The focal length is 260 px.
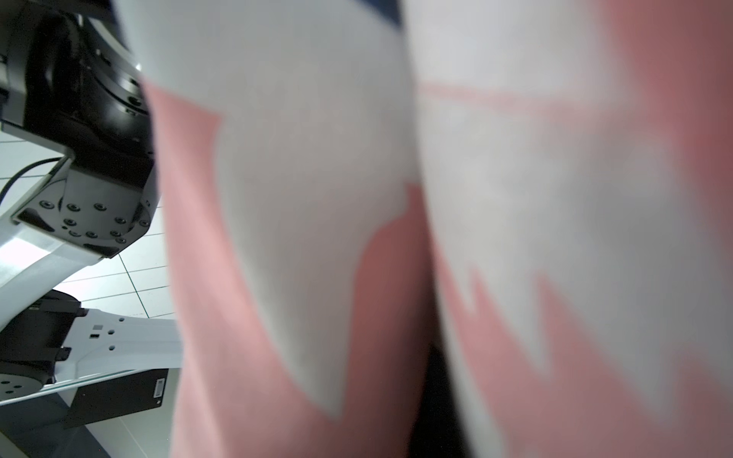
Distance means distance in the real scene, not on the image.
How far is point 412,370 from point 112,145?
8.22 inches

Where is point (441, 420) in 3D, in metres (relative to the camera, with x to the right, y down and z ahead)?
(0.020, 0.043, 0.062)

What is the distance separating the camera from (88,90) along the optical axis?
0.13 m

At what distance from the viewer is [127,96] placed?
5.27 inches

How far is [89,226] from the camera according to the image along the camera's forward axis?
19.4 cm

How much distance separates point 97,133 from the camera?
0.15 metres

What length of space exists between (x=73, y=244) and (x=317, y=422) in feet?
0.87

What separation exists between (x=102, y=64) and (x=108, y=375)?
1.064ft

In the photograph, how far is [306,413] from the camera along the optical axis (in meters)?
0.06

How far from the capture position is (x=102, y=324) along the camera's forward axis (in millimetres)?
284

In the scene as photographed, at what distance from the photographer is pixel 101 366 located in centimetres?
27.7

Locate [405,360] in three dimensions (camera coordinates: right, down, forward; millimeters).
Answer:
(11, 29, 61)

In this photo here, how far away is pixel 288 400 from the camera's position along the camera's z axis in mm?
58

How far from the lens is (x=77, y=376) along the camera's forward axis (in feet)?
0.87

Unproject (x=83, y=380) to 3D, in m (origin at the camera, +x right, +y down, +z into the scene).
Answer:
(-0.296, 0.152, 0.274)
